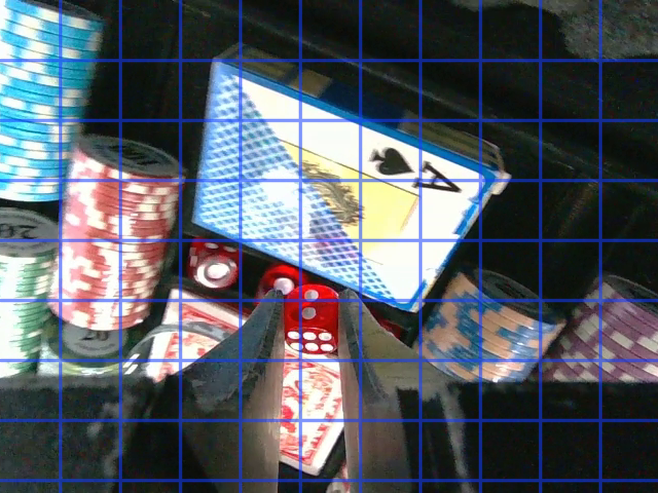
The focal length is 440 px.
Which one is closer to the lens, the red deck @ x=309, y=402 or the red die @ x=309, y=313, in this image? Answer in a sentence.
From the camera's viewpoint, the closer of the red deck @ x=309, y=402 and the red die @ x=309, y=313 is the red die.
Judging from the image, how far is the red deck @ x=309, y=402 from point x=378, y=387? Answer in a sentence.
The segment joining the red deck @ x=309, y=402 and point x=378, y=387 has a length of 12.7 cm.
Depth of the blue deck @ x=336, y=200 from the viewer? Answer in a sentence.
The image puts the blue deck @ x=336, y=200 at a depth of 14.6 cm.
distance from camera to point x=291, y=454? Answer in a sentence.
From the viewpoint of this photo, point x=291, y=454 is 20.3 cm away.
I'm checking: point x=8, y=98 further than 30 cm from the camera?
No.
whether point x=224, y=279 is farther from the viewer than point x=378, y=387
Yes.
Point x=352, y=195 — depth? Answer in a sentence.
The estimated depth of point x=352, y=195 from the camera is 14.4 cm.
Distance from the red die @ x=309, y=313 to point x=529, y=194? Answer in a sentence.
Point x=529, y=194 and the red die @ x=309, y=313 sit about 8.9 cm from each other.
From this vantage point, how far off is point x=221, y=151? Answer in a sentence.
The estimated depth of point x=221, y=151 from the camera is 14.6 cm.
